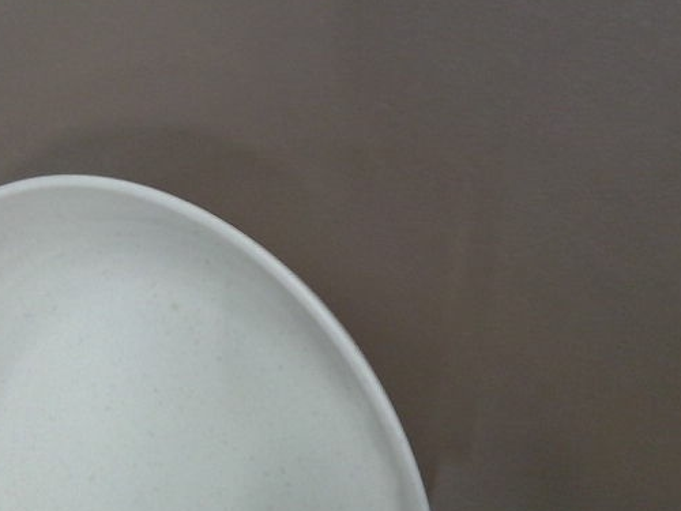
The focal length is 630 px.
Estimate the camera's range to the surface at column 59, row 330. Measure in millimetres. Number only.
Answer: 205
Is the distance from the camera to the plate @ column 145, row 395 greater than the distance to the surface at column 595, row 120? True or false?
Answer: true
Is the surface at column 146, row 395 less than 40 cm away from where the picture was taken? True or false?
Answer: true
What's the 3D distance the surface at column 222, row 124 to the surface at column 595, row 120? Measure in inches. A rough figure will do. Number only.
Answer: 4
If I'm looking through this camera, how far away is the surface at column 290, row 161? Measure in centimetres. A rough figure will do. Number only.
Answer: 19
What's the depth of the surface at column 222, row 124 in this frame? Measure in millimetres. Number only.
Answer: 194
